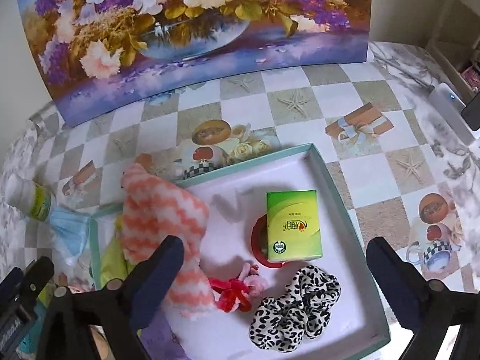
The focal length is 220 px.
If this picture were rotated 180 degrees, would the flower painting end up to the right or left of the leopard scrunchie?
Right
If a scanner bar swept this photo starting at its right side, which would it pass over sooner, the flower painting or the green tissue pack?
The green tissue pack
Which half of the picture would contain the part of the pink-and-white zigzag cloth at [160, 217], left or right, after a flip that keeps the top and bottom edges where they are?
Right
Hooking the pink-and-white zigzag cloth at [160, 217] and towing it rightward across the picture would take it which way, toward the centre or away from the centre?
Toward the centre
